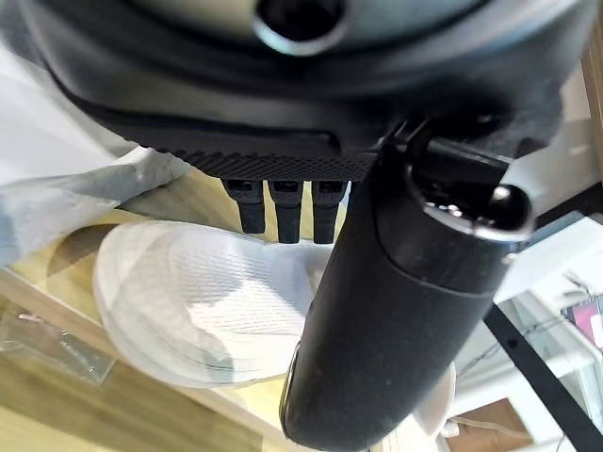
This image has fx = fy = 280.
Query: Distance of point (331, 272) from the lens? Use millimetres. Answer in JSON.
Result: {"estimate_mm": 70}
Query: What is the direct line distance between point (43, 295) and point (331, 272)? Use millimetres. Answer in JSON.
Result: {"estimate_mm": 105}
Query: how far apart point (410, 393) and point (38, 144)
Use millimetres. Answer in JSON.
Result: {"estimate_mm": 198}
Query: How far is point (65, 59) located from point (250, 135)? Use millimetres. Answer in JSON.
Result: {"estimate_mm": 30}
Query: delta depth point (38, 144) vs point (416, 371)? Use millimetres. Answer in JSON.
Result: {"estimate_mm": 78}
